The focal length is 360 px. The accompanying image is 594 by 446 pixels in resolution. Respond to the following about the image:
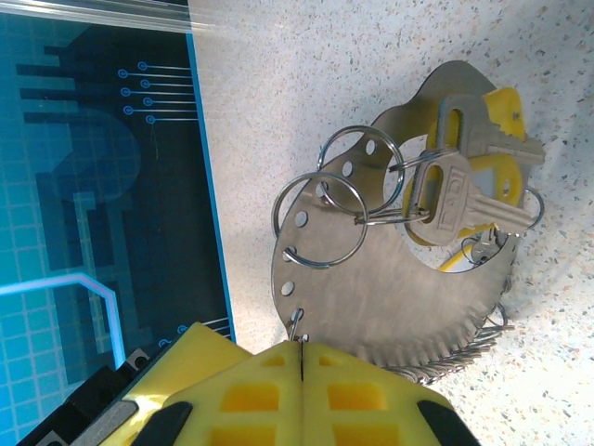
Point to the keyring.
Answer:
(390, 297)

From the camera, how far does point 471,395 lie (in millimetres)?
238

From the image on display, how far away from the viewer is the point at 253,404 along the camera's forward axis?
2.87 inches

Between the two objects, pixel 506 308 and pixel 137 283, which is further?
pixel 137 283

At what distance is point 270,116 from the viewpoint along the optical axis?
17.59 inches

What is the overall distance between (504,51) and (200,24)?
0.605 metres

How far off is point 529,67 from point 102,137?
0.711 m

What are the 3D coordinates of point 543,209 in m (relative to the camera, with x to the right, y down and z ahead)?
(0.125, -0.009, 0.184)

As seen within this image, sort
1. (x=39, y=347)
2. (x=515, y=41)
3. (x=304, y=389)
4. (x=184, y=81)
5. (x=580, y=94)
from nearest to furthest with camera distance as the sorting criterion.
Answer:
(x=304, y=389)
(x=580, y=94)
(x=515, y=41)
(x=39, y=347)
(x=184, y=81)

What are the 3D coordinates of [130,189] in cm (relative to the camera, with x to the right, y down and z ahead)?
(-32.7, -7.3, 70.5)

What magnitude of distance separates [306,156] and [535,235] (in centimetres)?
24.0

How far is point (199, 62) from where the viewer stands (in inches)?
27.02

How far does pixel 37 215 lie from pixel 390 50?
0.651m

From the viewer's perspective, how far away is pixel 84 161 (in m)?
0.671

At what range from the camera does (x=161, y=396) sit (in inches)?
4.09

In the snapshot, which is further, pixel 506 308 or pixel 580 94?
pixel 506 308

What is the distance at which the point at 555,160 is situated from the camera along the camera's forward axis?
177mm

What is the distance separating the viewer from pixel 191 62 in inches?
30.56
